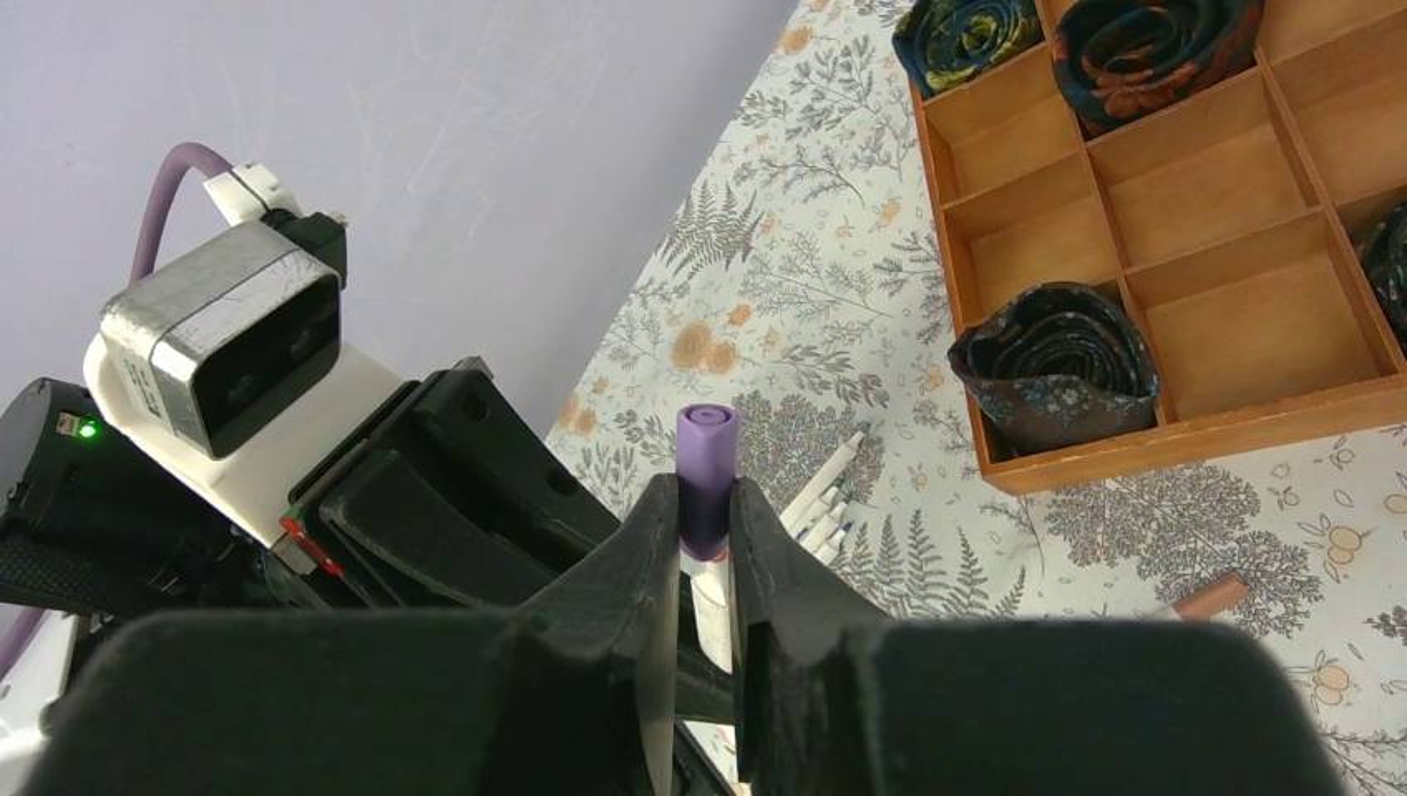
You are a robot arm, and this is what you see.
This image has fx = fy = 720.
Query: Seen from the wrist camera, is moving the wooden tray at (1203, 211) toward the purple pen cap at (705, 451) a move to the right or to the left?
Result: Left.
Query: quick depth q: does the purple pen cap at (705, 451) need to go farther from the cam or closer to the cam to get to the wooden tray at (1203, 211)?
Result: Farther.
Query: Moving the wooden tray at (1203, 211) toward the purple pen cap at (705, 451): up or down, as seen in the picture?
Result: Down.
